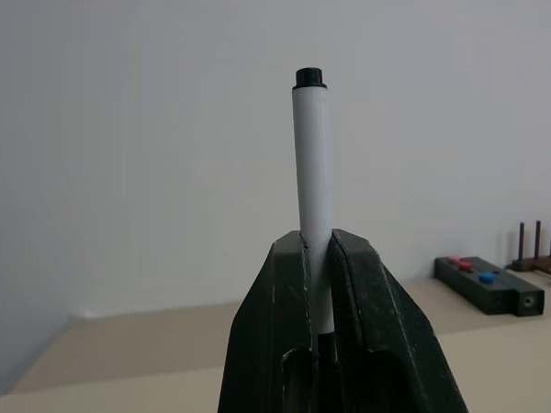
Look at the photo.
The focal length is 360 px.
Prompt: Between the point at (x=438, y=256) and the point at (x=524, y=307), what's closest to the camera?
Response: Should be the point at (x=524, y=307).

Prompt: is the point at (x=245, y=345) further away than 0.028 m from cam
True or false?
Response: True

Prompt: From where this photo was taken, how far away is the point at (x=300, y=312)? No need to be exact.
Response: Maybe 0.06 m.

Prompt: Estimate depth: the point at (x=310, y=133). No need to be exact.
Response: Depth: 0.09 m.

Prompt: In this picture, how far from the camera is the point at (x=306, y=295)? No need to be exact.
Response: Approximately 0.07 m.

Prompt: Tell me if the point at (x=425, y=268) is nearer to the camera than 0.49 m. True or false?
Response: False

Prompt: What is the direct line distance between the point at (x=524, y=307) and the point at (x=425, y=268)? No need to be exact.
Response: About 0.20 m apart.

